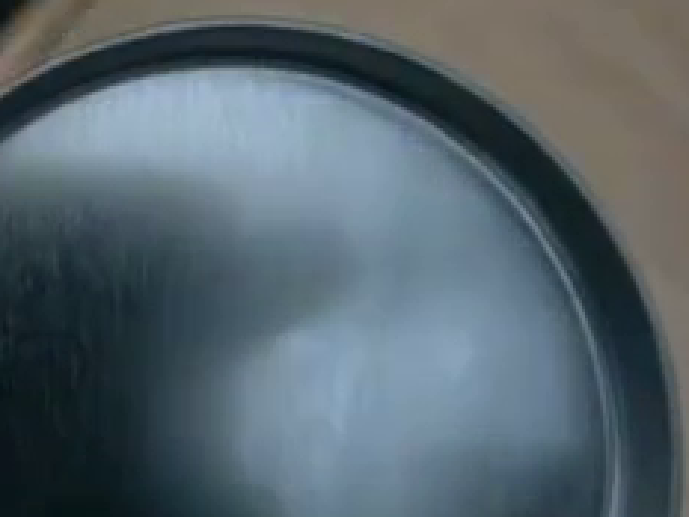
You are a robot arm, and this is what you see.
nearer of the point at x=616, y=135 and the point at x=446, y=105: the point at x=446, y=105
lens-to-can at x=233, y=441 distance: 7 centimeters
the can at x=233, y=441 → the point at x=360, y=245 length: 2 centimeters
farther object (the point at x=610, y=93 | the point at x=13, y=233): the point at x=610, y=93
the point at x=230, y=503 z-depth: 7 centimeters
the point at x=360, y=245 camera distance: 8 centimeters
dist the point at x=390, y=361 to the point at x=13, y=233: 3 centimeters
